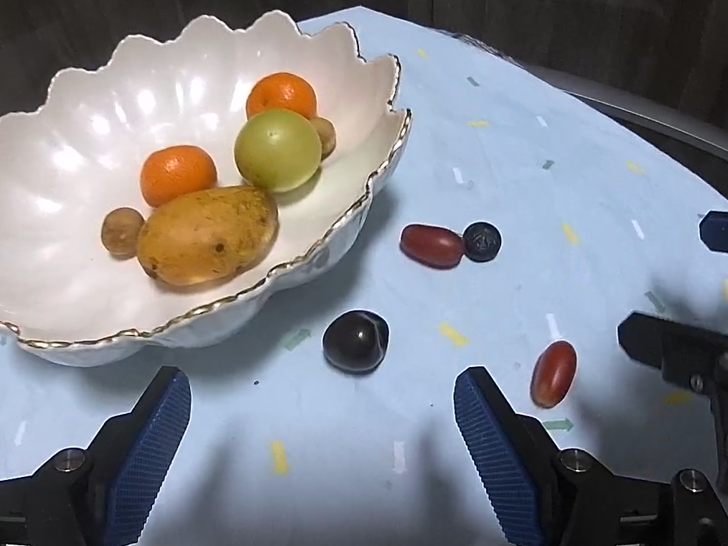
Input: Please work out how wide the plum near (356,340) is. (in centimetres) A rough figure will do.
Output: 3 centimetres
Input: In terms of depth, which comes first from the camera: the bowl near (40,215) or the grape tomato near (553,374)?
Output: the grape tomato
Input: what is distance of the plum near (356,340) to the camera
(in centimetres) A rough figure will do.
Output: 18 centimetres
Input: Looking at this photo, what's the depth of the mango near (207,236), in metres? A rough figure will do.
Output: 0.20 metres
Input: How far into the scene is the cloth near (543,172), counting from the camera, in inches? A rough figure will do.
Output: 10 inches
